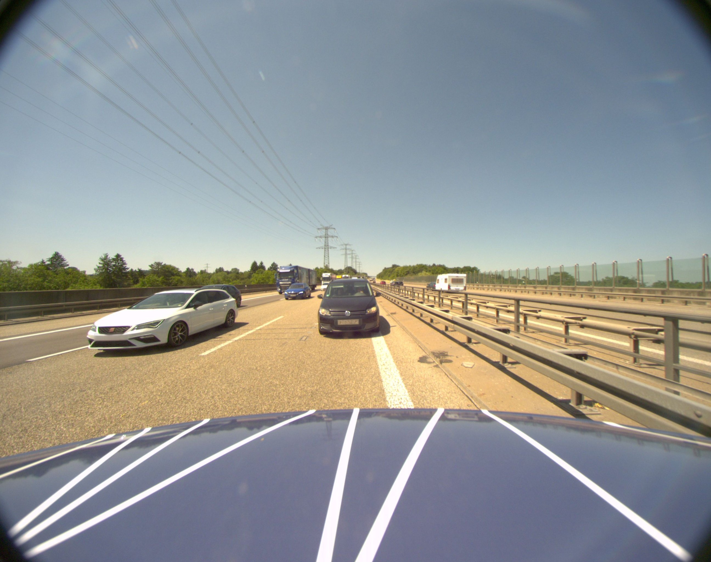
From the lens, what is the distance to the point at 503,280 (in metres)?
41.0

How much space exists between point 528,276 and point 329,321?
37.8m

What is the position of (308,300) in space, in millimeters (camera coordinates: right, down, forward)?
(-4226, 1481, 21613)

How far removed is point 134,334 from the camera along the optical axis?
559cm

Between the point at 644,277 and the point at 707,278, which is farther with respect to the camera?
the point at 644,277

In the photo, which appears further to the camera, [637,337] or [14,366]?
[14,366]

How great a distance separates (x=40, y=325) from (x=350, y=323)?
15442 mm

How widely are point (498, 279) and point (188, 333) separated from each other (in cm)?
4642

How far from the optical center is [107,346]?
5.36 m

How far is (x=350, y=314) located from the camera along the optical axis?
6506mm

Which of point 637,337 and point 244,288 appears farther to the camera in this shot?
point 244,288

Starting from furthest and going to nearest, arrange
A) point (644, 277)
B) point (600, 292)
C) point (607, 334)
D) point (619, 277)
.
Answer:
point (600, 292)
point (619, 277)
point (644, 277)
point (607, 334)

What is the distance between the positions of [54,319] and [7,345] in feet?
23.9

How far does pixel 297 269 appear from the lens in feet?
117

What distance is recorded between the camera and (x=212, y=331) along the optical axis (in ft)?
25.5

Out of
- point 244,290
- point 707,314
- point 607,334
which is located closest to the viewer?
point 607,334

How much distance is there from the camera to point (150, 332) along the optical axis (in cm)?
570

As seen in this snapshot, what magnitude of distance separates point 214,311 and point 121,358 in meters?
2.44

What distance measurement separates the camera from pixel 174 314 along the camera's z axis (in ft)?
21.0

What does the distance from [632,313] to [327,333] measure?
17.2m

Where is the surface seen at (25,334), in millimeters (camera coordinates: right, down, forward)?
(-12471, 1902, 9405)

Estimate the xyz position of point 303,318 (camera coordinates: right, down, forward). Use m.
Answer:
(-2.44, 1.59, 11.43)

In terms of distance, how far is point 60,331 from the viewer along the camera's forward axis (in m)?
9.66
